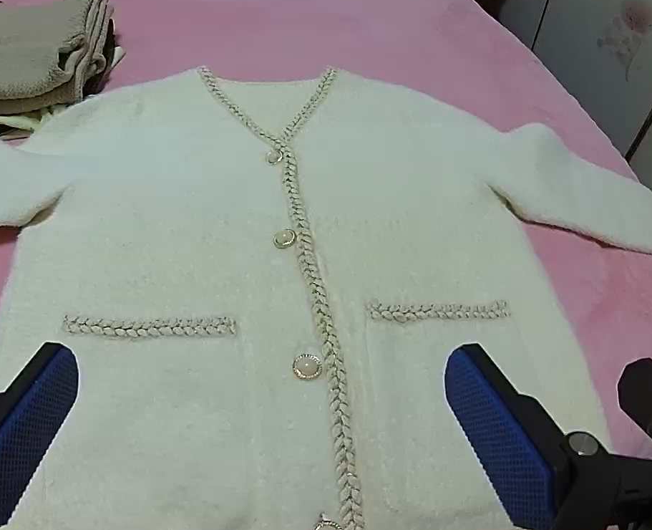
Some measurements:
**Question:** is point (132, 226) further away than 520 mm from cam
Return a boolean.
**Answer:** false

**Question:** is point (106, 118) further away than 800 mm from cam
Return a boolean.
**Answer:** false

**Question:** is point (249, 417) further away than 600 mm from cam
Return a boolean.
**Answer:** false

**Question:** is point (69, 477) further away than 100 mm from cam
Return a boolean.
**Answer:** true

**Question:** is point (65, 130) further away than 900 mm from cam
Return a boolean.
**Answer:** false

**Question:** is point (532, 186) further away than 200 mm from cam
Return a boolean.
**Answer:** true

